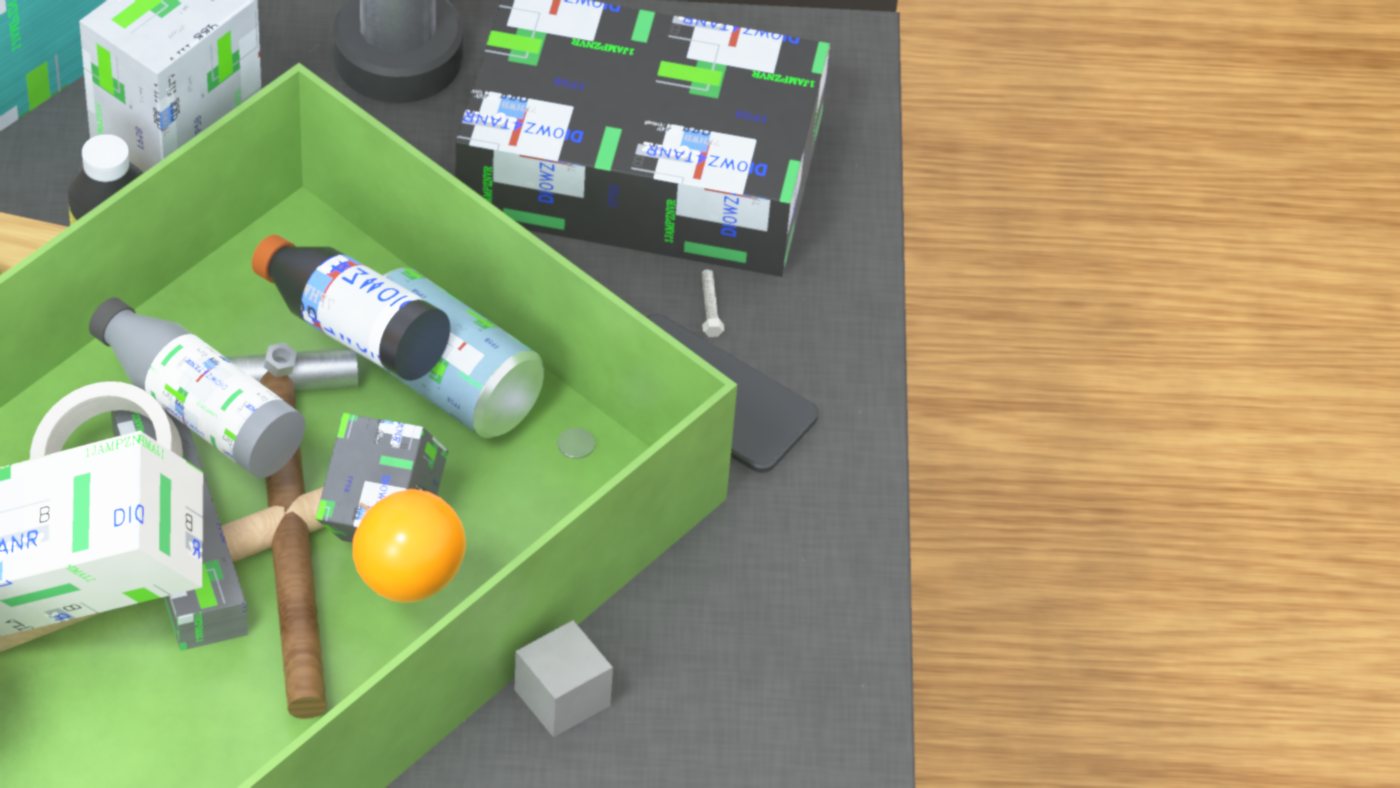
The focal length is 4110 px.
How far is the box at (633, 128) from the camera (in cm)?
283.1
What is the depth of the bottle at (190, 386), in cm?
265.0
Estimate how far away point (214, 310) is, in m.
2.797
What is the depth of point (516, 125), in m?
2.817
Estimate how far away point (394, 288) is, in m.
2.673
